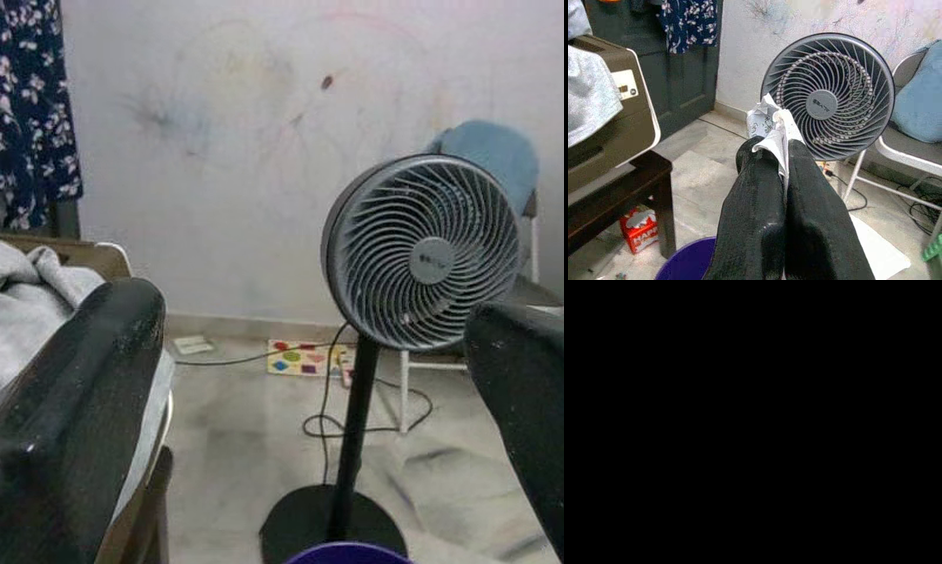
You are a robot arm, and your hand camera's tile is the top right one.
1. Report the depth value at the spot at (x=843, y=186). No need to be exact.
125 cm
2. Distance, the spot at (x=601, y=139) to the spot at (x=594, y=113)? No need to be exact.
7 cm
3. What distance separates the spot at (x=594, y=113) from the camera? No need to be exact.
35 cm
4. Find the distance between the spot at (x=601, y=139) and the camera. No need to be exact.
41 cm
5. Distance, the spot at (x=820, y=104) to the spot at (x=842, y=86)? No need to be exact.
5 cm
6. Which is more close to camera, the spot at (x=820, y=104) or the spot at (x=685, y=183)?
the spot at (x=820, y=104)
